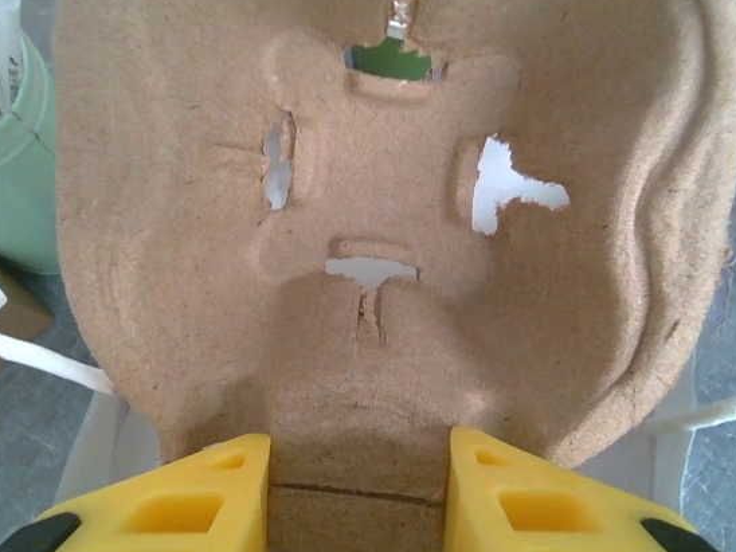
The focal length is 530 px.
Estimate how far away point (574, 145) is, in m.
0.096
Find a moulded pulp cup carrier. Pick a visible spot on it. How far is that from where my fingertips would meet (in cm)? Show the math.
Where the fingertips would meet: at (356, 458), depth ≈ 9.4 cm
Moulded pulp cup carrier: at (383, 141), depth ≈ 11.4 cm
Forward = object depth - fingertip depth = 11.4 - 9.4 = 2.0 cm
Right of the fingertips ≈ 0.6 cm
Down from the fingertips ≈ -6.1 cm
Straight-line distance = √(forward² + right² + down²) = √(2.0² + 0.6² + (-6.1)²) = 6.4 cm
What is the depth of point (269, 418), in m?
0.088
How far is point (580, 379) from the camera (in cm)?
9.1
